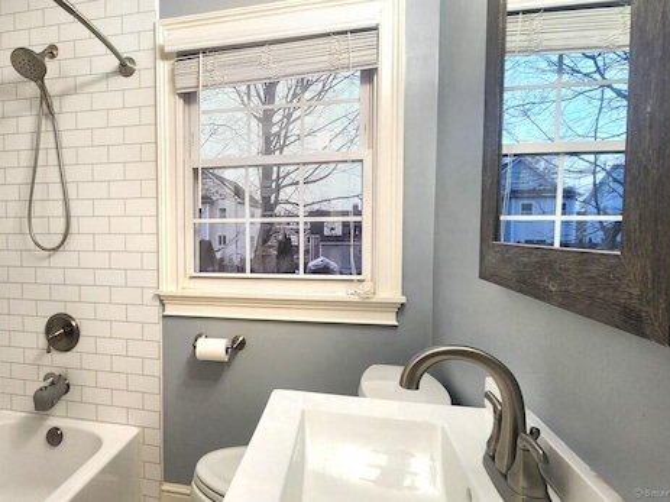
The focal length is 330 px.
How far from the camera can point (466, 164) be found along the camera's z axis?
110 centimetres

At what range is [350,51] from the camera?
1362 millimetres

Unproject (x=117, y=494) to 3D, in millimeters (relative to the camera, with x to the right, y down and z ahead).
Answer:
(-937, 1042, 1310)

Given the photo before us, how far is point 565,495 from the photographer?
57cm

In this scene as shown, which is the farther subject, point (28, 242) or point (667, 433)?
point (28, 242)

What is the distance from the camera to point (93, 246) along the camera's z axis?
1470 mm

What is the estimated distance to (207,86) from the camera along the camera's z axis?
1393mm

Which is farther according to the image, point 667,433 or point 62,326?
point 62,326

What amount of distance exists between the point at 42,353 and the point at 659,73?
226cm

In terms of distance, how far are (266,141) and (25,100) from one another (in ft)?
4.08

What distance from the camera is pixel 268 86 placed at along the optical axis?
1.48 m

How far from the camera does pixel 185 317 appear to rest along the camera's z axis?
1.47 m

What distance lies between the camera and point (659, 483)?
0.45m

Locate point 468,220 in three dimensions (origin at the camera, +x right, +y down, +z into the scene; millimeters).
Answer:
(388, -93, 1080)

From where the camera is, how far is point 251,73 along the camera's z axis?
54.3 inches

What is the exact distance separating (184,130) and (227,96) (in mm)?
260

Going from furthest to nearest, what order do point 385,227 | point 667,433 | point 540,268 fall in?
point 385,227 → point 540,268 → point 667,433

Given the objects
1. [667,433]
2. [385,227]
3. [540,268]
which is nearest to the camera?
[667,433]

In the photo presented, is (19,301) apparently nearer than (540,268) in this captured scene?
No

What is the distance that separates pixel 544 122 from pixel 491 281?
0.34m

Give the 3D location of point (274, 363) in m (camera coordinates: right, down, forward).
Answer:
(-0.28, 0.50, 1.46)

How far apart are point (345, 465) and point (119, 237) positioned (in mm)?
1385

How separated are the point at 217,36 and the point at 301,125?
0.51 meters
